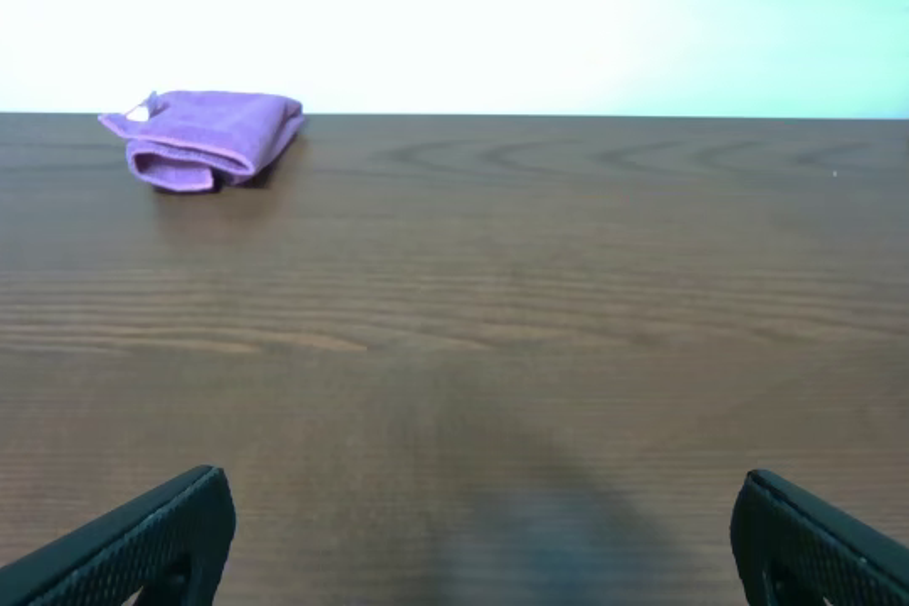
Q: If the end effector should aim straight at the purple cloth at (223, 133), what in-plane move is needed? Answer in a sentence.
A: To line the gripper up with the purple cloth, it should move 21 cm to the left and 0 cm up.
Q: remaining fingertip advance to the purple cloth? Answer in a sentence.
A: Ignoring sideways offset, the purple cloth is ahead of the fingertips along the tool axis by 39 cm.
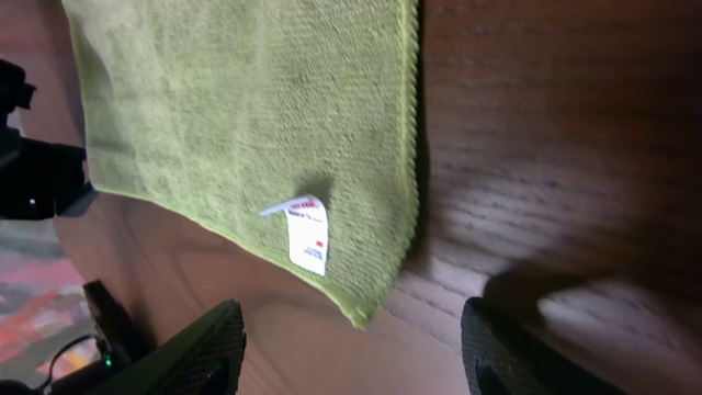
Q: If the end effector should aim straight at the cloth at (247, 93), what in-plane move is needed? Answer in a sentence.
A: To line the gripper up with the cloth at (247, 93), it should move 4 cm to the left and 5 cm up.
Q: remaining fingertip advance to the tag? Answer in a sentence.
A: Ignoring sideways offset, the tag is ahead of the fingertips along the tool axis by 5 cm.
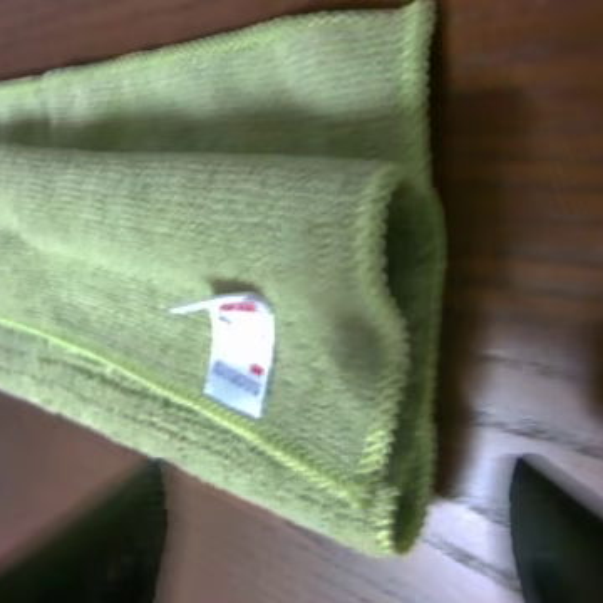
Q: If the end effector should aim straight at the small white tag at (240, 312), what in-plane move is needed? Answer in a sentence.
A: To line the gripper up with the small white tag, it should move 2 cm to the left and 1 cm up.
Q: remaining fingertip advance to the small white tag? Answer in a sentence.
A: Ignoring sideways offset, the small white tag is ahead of the fingertips along the tool axis by 5 cm.
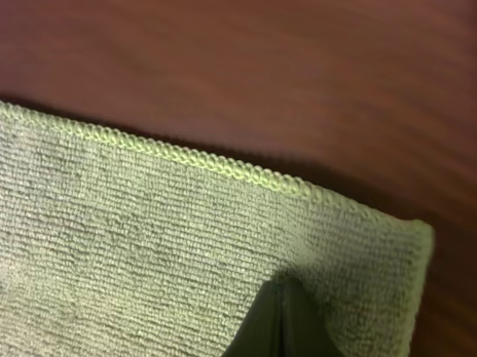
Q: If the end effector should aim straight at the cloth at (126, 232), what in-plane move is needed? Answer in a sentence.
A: To line the gripper up with the cloth, it should move 5 cm to the left and 1 cm up.
